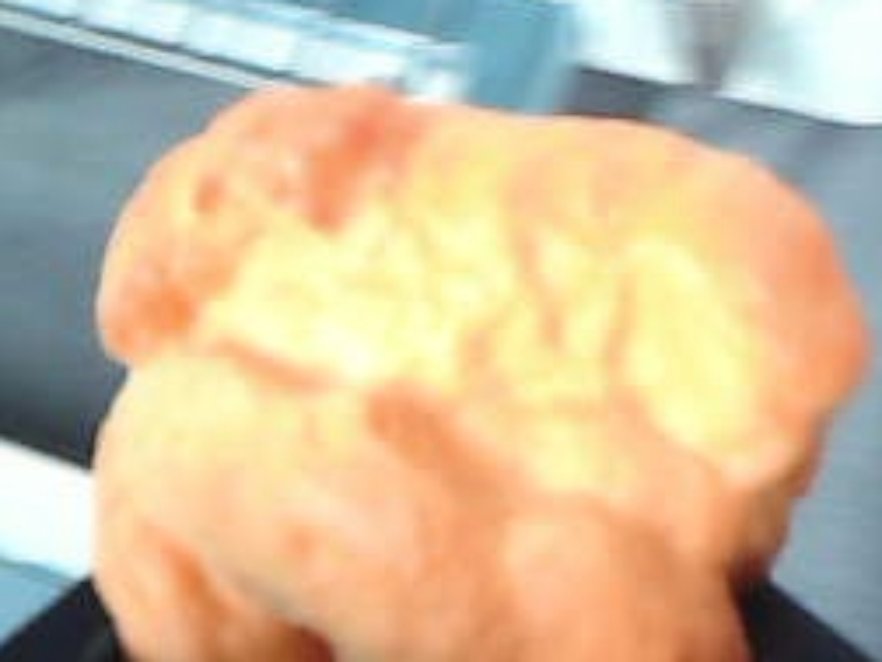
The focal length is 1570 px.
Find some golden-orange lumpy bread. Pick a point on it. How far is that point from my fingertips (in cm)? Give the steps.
Where the fingertips would meet: pixel (425, 591), depth ≈ 12.3 cm
Golden-orange lumpy bread: pixel (456, 429), depth ≈ 8.8 cm
Forward = object depth − fingertip depth = 8.8 − 12.3 = -3.5 cm
Right of the fingertips ≈ 0.1 cm
Down from the fingertips ≈ -1.8 cm
Straight-line distance = √(forward² + right² + down²) = √((-3.5)² + 0.1² + (-1.8)²) = 3.9 cm
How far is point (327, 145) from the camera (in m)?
0.096
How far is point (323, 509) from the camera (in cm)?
8.3
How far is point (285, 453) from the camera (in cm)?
8.5
